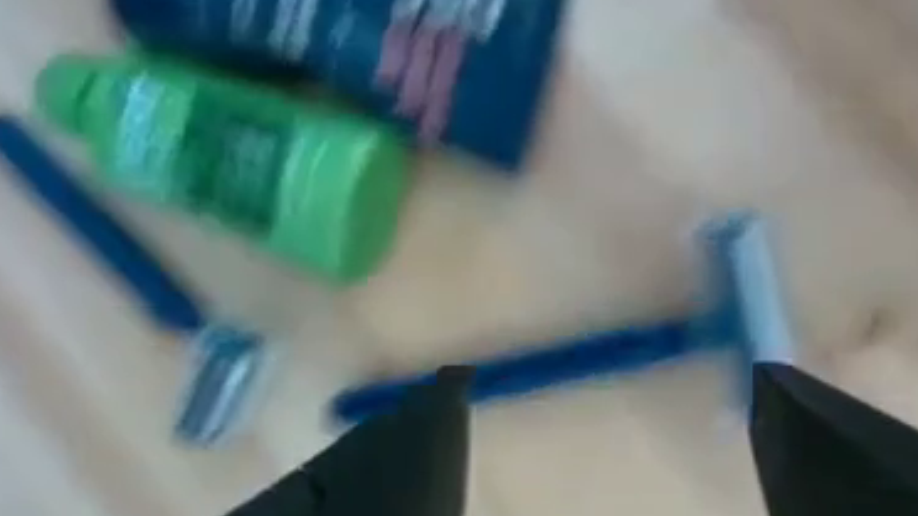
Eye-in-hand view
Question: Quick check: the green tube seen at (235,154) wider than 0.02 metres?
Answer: yes

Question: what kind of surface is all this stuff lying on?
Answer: it's a light, wood-look surface with some darker streaks.

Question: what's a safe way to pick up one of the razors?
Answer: grip it by the handle and keep clear of the blade end.

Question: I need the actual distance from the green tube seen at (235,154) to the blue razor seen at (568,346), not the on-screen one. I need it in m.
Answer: 0.086 metres

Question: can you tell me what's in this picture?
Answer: it's a blurry view of two blue razors, a green bottle-like container and part of a dark blue package, with dark gripper fingers at the bottom edge.

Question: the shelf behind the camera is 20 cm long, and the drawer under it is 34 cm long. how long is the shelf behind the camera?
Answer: the shelf is 20 cm long.

